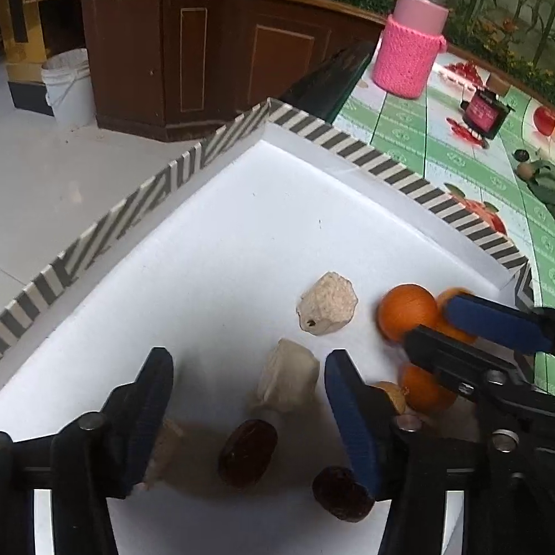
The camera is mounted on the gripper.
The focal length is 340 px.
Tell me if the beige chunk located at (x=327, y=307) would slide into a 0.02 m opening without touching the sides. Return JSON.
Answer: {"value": false}
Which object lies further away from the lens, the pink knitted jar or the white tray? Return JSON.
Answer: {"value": "pink knitted jar"}
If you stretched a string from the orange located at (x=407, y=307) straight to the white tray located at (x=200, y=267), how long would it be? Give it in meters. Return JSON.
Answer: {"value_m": 0.105}
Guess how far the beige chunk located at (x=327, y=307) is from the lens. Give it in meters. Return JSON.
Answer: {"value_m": 0.151}
